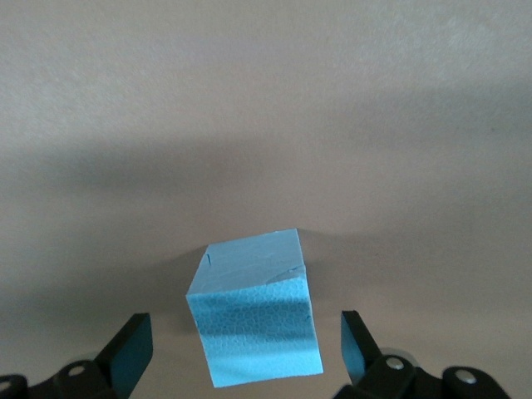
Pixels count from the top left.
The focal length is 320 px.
**Question:** Determine the physical width of the small light sky-blue matte cube. Roughly is fine. Answer in a sentence.
**Answer:** The small light sky-blue matte cube measures 6 centimetres across.

**Question:** How long would the small light sky-blue matte cube be if I held it up to a ruler? Roughly is fine. Answer in a sentence.
**Answer:** At its longest, the small light sky-blue matte cube measures roughly 8 centimetres.

**Question:** camera to the small light sky-blue matte cube distance pls
Roughly is fine. Answer in a sentence.
**Answer:** From the lens, the small light sky-blue matte cube is about 15 centimetres away.

